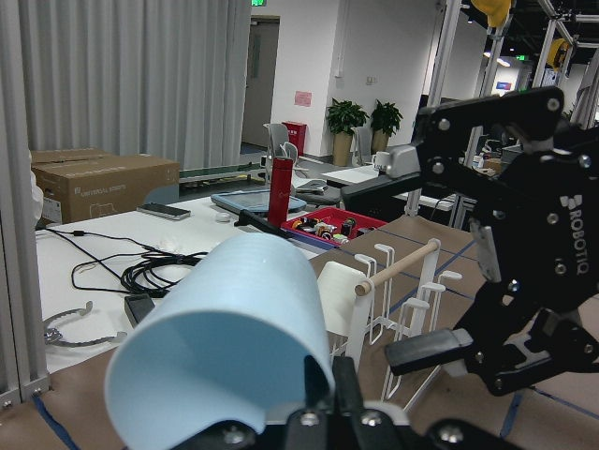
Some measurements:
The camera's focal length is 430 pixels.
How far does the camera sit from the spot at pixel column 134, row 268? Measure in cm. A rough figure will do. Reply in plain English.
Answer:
The distance from the camera to the spot at pixel column 134, row 268 is 99 cm.
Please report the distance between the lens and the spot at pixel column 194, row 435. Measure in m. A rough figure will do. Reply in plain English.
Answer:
The spot at pixel column 194, row 435 sits 0.11 m from the camera.
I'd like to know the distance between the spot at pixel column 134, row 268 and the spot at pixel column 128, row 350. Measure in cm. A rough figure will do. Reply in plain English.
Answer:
The Euclidean distance from the spot at pixel column 134, row 268 to the spot at pixel column 128, row 350 measures 90 cm.
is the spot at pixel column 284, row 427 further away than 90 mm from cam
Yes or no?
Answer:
Yes.
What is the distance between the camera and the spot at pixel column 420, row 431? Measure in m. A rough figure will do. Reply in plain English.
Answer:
The spot at pixel column 420, row 431 is at a depth of 0.53 m.
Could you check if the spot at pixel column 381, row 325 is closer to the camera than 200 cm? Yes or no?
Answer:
Yes.
